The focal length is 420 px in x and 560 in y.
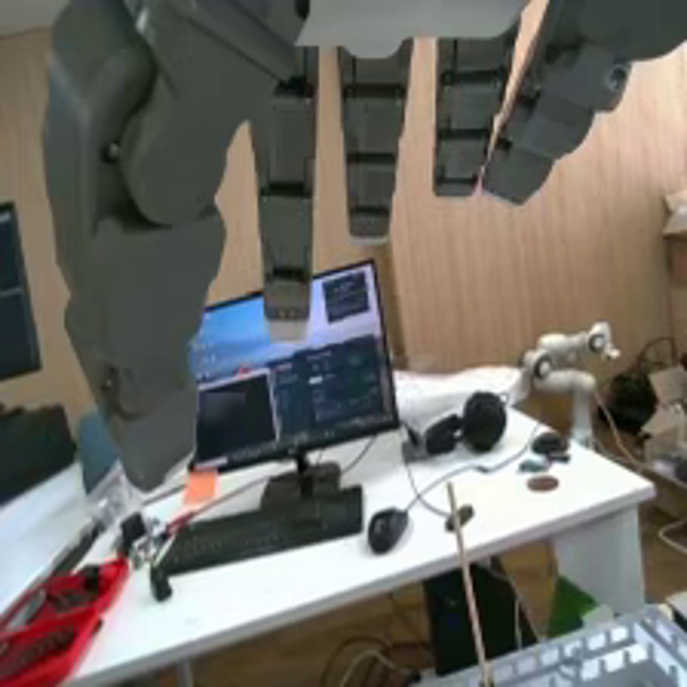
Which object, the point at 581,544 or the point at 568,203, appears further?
the point at 568,203

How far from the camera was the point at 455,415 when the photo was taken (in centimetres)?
113.5

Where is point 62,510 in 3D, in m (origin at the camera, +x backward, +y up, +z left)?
(-1.143, -0.349, 0.783)

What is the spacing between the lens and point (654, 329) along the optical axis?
290.5 cm

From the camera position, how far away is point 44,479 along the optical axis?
1098 millimetres

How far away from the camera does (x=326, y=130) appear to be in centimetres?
271.6

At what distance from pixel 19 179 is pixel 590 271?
3674 millimetres

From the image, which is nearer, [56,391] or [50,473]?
[50,473]

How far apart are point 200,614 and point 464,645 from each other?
62.2 centimetres

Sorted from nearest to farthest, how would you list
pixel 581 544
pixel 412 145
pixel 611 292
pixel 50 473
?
pixel 581 544 → pixel 50 473 → pixel 412 145 → pixel 611 292

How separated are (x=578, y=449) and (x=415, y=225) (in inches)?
72.07

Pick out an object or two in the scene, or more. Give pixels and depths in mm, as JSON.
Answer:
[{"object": "white table", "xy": [446, 538], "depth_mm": 747}, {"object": "monitor", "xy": [292, 369], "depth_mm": 1047}]

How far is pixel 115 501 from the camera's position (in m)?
1.064

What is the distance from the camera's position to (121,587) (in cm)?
84.2

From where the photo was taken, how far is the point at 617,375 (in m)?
2.877

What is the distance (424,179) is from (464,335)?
0.774 meters

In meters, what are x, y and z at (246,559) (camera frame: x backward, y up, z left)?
(-0.840, -0.329, 0.203)

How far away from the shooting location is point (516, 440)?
40.41 inches
